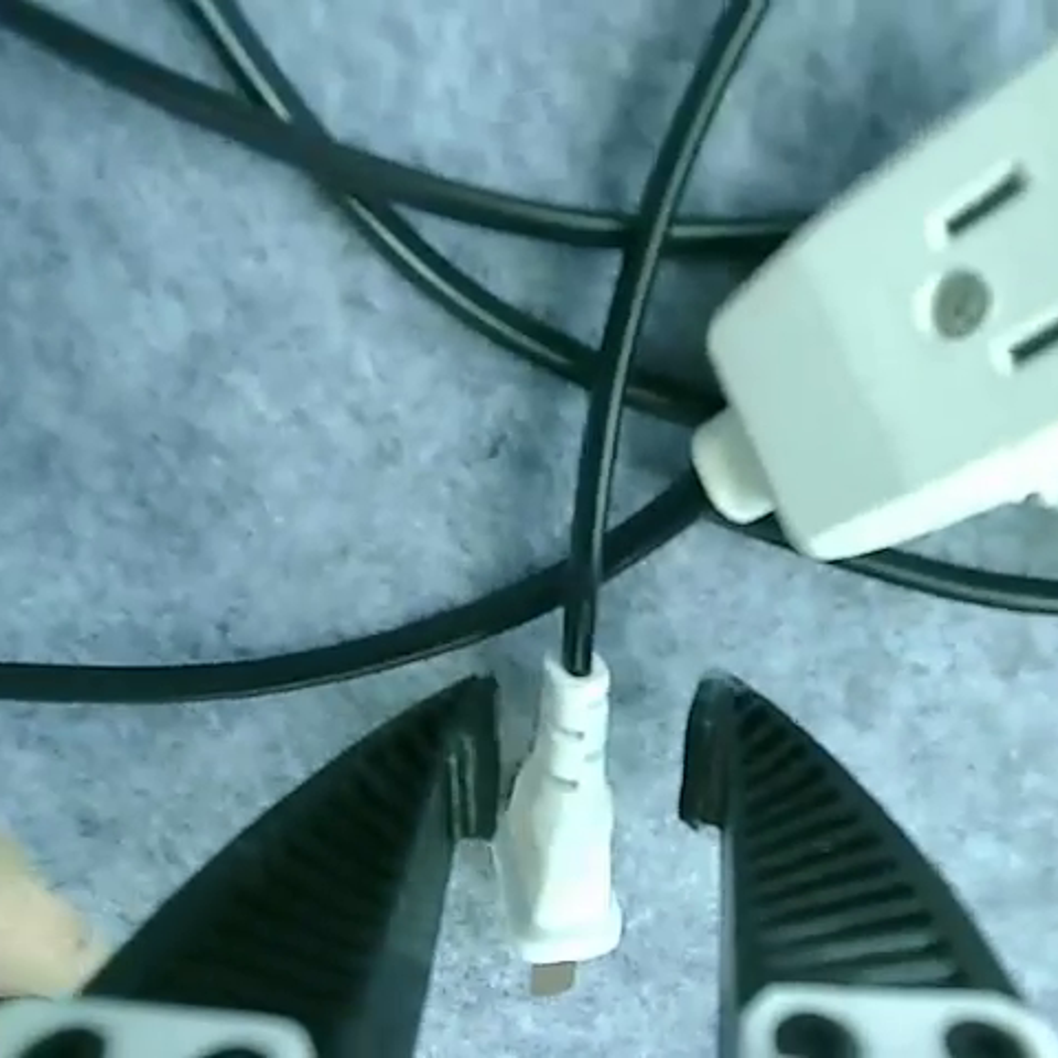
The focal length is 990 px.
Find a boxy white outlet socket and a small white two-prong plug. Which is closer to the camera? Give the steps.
Boxy white outlet socket: pixel (990, 331), depth ≈ 8.1 cm
Small white two-prong plug: pixel (565, 827), depth ≈ 11.7 cm
Depths: 8.1 < 11.7
Closer to the camera: boxy white outlet socket
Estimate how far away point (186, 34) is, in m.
0.102
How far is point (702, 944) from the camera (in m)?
0.154
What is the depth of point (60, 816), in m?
0.149
